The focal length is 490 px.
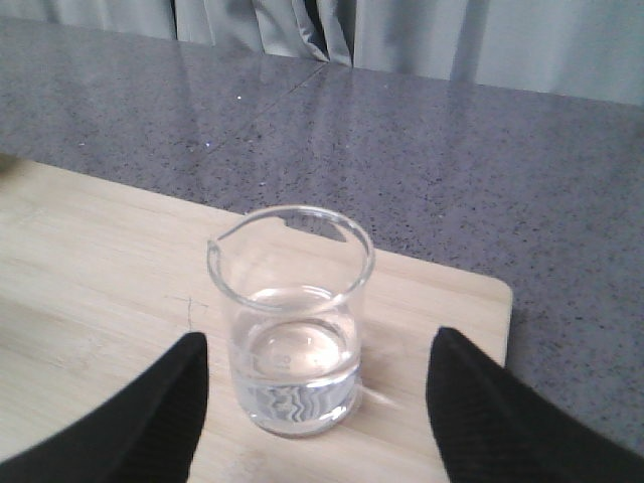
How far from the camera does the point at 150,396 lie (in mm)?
83

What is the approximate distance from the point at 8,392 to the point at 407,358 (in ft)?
0.468

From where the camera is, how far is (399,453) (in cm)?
15.6

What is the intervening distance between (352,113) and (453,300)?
0.858 feet

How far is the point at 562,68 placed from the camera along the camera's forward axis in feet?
1.561

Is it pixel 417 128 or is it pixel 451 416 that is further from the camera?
pixel 417 128

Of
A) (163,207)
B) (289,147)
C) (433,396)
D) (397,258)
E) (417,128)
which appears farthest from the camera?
(417,128)

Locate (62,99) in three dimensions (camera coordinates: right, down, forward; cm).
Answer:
(-23.6, -11.8, 44.6)

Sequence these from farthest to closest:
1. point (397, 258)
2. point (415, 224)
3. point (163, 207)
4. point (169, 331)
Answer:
point (415, 224)
point (163, 207)
point (397, 258)
point (169, 331)

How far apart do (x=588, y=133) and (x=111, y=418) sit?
16.92 inches

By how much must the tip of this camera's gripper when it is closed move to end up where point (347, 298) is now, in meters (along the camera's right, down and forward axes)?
(0.005, -0.014, 0.013)

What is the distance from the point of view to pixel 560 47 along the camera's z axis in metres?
0.469

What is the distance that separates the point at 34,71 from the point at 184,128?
0.221m

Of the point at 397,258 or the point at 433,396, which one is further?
the point at 397,258

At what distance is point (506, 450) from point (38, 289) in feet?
0.682

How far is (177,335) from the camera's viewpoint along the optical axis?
19.7 centimetres

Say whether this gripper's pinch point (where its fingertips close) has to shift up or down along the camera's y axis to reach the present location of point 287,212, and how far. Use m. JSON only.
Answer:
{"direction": "up", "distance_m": 0.038}

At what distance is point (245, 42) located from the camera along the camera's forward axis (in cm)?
57.8

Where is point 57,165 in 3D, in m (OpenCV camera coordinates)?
(-0.186, -0.045, 0.346)

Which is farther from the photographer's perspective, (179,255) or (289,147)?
(289,147)

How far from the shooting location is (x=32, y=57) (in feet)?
1.773

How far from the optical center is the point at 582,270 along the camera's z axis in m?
0.264

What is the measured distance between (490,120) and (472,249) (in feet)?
0.639

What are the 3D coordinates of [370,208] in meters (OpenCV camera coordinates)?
(0.029, -0.014, 0.310)

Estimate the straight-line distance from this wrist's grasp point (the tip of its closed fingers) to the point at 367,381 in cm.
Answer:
6.7

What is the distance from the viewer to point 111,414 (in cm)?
7.8

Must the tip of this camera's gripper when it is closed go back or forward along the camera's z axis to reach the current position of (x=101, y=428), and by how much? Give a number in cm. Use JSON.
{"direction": "back", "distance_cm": 4.3}
